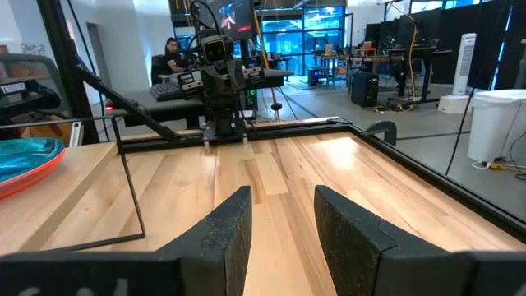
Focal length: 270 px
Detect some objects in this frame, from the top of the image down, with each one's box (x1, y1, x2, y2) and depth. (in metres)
1. computer monitor: [200, 0, 254, 40]; 1.150 m
2. computer monitor: [396, 8, 441, 47]; 4.294 m
3. computer monitor: [378, 19, 400, 53]; 5.072 m
4. computer monitor: [365, 23, 381, 48]; 5.402 m
5. white tower fan: [438, 33, 477, 113]; 4.105 m
6. black desk: [388, 47, 452, 104]; 4.318 m
7. black computer tower: [307, 68, 321, 86]; 6.062 m
8. black computer tower: [351, 72, 378, 107]; 4.758 m
9. white trash bin: [468, 90, 526, 163]; 2.374 m

